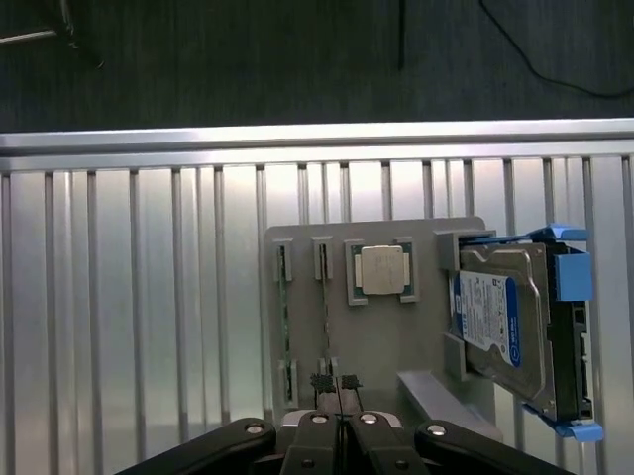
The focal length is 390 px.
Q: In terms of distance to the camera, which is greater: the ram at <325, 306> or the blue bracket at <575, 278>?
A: the ram
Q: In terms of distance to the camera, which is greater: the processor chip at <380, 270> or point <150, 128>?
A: point <150, 128>
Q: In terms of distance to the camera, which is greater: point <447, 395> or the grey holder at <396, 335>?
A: the grey holder at <396, 335>
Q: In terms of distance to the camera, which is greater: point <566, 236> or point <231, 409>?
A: point <231, 409>
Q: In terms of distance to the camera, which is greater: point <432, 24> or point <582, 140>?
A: point <432, 24>
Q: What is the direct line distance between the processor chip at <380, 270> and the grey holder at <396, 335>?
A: 6.5 cm
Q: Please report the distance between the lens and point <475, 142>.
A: 38.2 cm
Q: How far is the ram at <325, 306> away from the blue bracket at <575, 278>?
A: 19.9 cm
